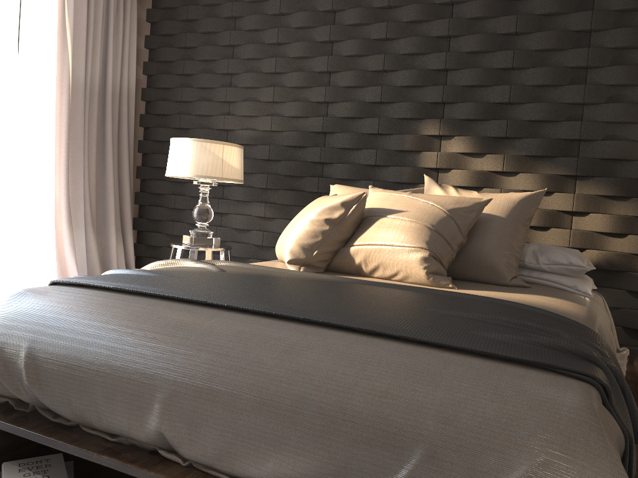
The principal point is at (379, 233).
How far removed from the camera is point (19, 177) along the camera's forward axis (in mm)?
3381

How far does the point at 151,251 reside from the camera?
13.8ft

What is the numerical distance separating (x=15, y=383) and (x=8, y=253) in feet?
7.52

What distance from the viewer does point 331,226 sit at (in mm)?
2399

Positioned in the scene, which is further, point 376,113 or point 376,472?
point 376,113

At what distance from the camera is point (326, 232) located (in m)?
2.39

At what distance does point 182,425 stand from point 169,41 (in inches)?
142

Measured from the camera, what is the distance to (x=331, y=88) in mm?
3583

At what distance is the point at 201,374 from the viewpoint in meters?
1.31

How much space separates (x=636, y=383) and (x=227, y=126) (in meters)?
3.02

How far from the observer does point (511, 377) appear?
1219 millimetres

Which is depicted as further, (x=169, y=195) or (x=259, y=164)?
(x=169, y=195)

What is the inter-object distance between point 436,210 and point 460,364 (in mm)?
1192

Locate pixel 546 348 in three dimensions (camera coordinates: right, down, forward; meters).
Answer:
(0.42, 0.29, 1.38)

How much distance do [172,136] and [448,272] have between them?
261 cm

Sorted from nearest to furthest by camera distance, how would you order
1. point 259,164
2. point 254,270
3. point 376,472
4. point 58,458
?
1. point 376,472
2. point 58,458
3. point 254,270
4. point 259,164

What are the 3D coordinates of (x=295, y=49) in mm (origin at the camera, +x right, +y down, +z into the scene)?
(-561, -1238, 3683)

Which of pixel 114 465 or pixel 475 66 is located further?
pixel 475 66

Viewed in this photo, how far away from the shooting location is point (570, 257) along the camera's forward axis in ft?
8.58

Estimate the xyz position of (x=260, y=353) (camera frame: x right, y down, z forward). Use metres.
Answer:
(-0.29, 0.29, 1.33)

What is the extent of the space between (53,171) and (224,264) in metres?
1.99

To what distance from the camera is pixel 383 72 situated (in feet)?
11.4

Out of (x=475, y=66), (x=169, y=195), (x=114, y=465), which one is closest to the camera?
(x=114, y=465)
